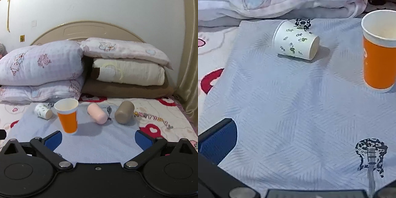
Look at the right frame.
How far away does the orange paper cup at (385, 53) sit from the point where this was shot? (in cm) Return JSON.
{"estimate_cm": 37.7}

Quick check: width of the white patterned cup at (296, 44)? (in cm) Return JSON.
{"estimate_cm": 6.3}

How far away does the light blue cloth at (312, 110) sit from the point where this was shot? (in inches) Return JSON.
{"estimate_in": 16.7}

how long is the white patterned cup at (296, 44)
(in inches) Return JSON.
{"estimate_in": 3.6}

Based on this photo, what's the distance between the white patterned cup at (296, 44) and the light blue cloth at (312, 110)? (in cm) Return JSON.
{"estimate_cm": 13.6}

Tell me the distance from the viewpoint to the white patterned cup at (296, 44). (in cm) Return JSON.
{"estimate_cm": 48.7}

